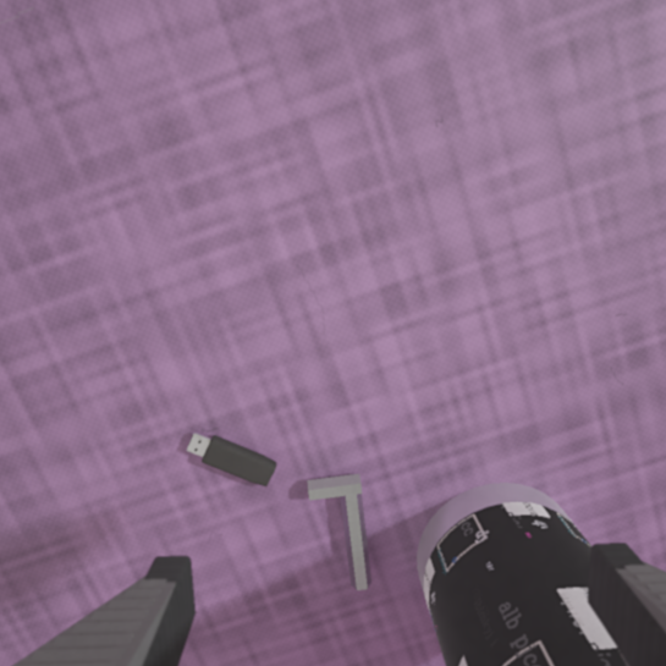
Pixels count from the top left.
**Would you say the surface at (422,83) is behind the hex key at (351,522), depth-wise, from the camera's view? Format: JSON**
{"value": false}

**From the camera's point of view, is the surface at (317,620) more than 130 mm away? Format: JSON**
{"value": true}

**How far from the camera would you say the plug at (232,458) is (mm)? Format: JSON**
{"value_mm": 222}

**How far away does the surface at (328,458) sit from the point where this was shot (mm)? Format: JSON**
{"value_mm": 231}

